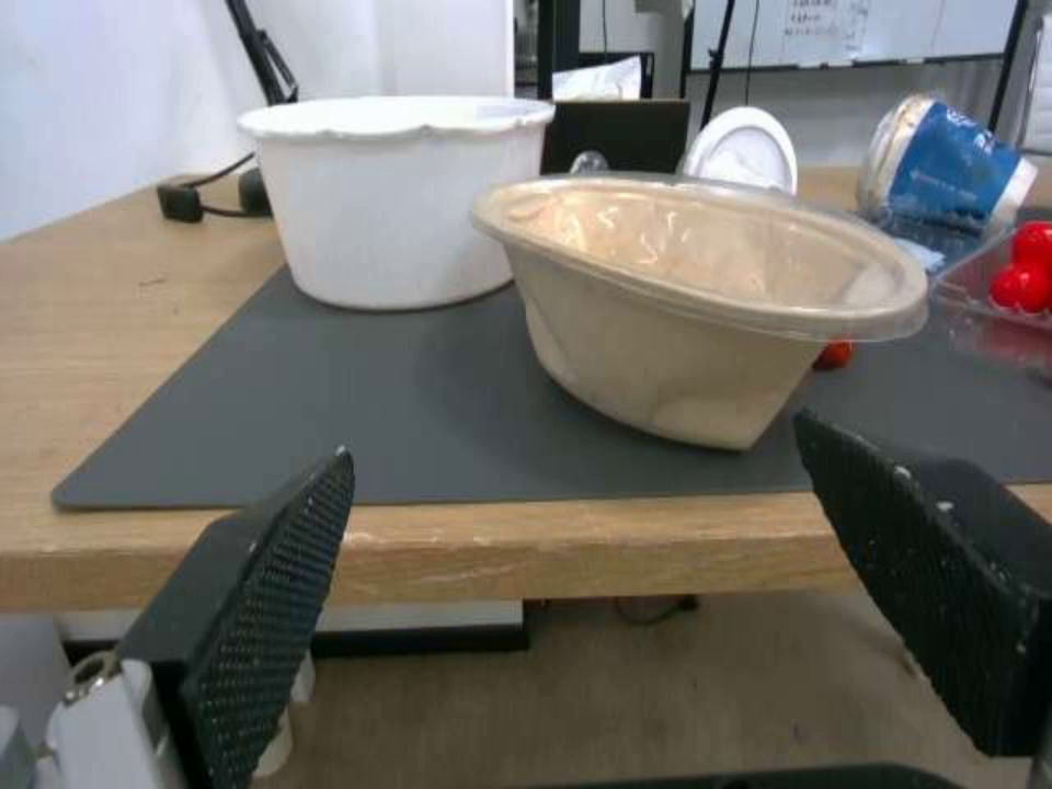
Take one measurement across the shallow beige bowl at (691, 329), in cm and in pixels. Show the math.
Actual size ≈ 13.2 cm
Opposite edges: (677, 441), (711, 186)
Apparent size = √((711 - 677)² + (441 - 186)²) = 257 px
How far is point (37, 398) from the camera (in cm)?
29.0
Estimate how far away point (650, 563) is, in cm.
20.0
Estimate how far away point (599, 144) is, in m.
0.667
